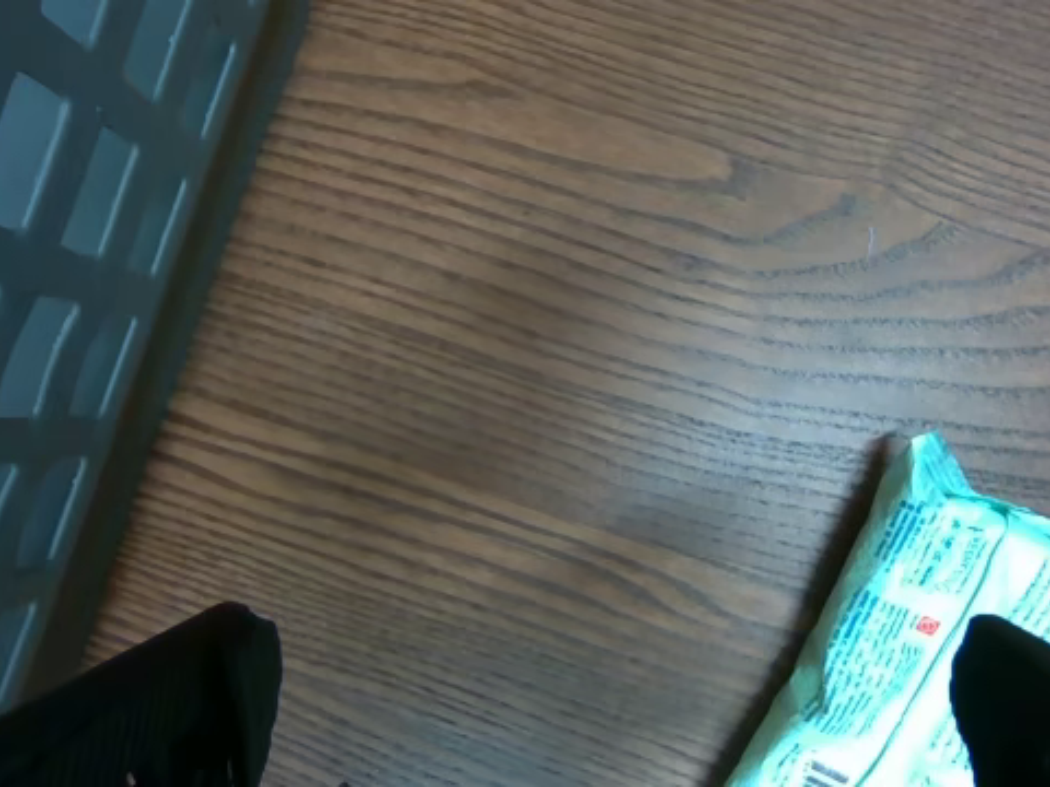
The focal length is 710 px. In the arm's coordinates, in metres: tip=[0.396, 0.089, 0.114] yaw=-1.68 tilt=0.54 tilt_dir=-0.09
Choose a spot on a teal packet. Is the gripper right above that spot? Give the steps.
Teal packet: pixel (959, 556)
Spot straight below the gripper: (610, 541)
Error right in the picture: about 0.090 m
Error up in the picture: about 0.001 m
Picture right, in the arm's axes = (cos(yaw), sin(yaw)) = (cos(-1.68), sin(-1.68)) = (-0.109, -0.994)
Picture up, in the arm's axes = (-sin(yaw), cos(yaw)) = (0.994, -0.109)
Move = error right * picture right + error up * picture up = 0.090 * (-0.109, -0.994) + 0.001 * (0.994, -0.109) = (-0.009, -0.090) m
New position = tip + move = (0.396, 0.089) + (-0.009, -0.090) = (0.387, -0.001) m
Distance to move = sqrt((-0.009)^2 + (-0.090)^2) = 0.090 m
Lined up (within 0.02 m)? 0.090 >= 0.02, so no
